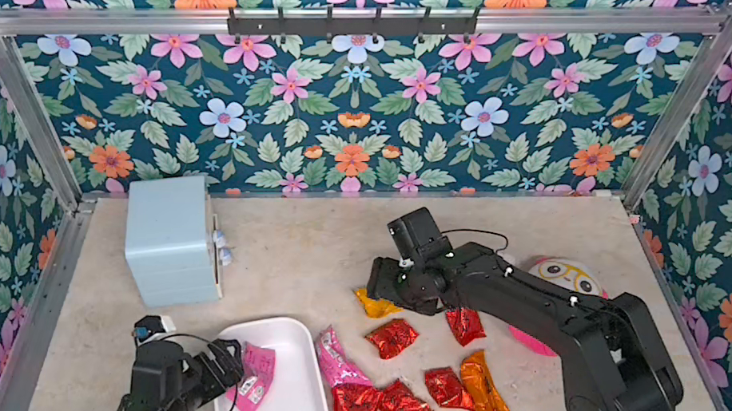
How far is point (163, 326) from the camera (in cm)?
82.3
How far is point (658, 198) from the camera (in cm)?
118.0
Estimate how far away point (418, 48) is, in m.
1.01
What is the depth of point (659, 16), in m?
0.95
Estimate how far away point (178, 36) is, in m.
0.99
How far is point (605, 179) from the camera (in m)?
1.25
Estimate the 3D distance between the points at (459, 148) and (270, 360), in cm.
57.0
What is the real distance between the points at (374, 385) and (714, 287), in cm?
62.1
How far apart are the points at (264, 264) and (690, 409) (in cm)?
76.1
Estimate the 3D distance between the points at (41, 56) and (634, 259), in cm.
115.4
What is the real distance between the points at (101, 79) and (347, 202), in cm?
52.2
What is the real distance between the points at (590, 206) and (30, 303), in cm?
114.0
